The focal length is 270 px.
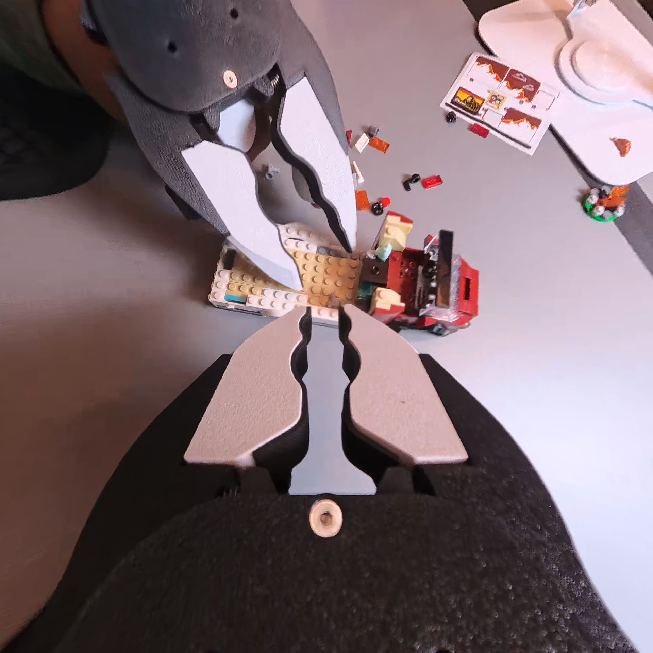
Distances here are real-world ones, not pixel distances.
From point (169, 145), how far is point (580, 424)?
0.311 m

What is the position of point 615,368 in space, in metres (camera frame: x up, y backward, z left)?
(-0.033, -0.214, -0.225)

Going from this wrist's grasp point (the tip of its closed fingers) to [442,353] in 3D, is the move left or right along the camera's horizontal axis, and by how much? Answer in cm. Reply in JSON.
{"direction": "right", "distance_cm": 8.9}

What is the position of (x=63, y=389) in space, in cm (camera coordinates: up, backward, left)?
(-4.3, -18.6, 17.9)

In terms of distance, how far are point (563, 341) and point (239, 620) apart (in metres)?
0.268

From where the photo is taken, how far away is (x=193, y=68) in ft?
0.379

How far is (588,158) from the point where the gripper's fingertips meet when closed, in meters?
0.301

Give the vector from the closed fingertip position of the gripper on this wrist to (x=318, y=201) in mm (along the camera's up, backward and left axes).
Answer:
(68, -22, 4)

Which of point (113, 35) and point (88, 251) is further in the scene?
point (88, 251)

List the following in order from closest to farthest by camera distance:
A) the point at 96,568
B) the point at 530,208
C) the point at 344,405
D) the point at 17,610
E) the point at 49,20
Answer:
the point at 96,568 → the point at 344,405 → the point at 49,20 → the point at 17,610 → the point at 530,208

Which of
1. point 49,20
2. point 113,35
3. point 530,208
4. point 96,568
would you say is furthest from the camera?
point 530,208

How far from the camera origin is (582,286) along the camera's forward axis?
22.8cm

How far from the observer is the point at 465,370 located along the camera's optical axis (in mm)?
206

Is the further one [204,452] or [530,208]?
[530,208]

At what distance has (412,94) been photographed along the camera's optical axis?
0.261m

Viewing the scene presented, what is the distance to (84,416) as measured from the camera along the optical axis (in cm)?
18.3

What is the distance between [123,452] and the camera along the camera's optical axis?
18.0 cm

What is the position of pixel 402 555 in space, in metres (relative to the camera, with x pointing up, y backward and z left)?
(-0.038, -0.045, -0.013)

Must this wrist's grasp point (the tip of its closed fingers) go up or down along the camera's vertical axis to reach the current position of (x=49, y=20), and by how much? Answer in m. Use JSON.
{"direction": "up", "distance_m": 0.142}

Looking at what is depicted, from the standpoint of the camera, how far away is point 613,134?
0.260 metres

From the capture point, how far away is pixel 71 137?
211 millimetres

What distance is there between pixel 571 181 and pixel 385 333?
0.282 metres

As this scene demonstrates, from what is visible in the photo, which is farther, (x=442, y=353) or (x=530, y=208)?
(x=530, y=208)

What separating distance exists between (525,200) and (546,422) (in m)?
0.187

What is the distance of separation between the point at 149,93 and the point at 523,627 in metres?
0.186

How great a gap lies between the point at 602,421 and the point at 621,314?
0.091 m

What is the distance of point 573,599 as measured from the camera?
0.143ft
